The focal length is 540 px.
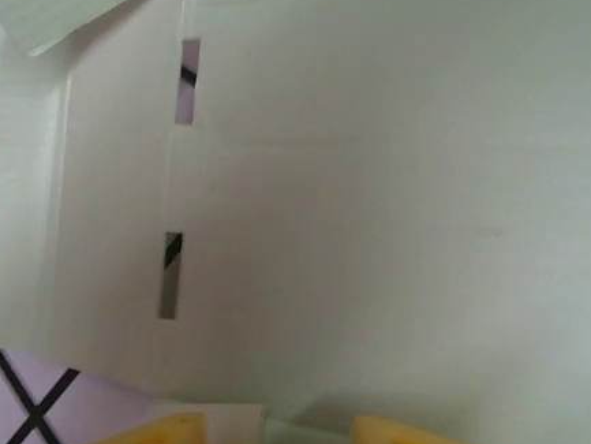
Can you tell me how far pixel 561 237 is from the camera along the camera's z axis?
0.10m

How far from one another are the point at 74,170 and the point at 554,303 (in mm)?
121

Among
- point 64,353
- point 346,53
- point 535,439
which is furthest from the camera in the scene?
point 64,353

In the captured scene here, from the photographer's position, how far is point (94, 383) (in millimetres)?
137

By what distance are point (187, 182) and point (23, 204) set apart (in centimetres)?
5.5

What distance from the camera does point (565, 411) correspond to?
0.308ft

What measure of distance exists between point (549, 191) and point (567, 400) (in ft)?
0.12

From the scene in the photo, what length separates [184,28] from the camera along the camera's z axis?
0.440 feet

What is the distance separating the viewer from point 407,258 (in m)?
0.11

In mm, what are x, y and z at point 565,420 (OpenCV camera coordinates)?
(47, 34, 94)

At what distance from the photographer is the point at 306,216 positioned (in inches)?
4.73

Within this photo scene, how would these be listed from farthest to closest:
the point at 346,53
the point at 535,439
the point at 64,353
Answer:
the point at 64,353
the point at 346,53
the point at 535,439

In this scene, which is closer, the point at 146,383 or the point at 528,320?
the point at 528,320

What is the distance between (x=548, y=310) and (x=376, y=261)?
33 millimetres

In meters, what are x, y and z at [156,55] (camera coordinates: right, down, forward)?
(-0.035, -0.042, 0.136)

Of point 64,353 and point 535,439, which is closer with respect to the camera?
point 535,439

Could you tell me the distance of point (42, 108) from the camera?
0.15 m

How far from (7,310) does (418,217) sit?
116 mm

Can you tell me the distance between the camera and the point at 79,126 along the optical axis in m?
0.14

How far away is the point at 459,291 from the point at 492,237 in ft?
0.04

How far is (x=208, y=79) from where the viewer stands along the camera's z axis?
0.13 m

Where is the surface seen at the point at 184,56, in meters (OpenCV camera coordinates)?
(-0.027, -0.040, 0.133)
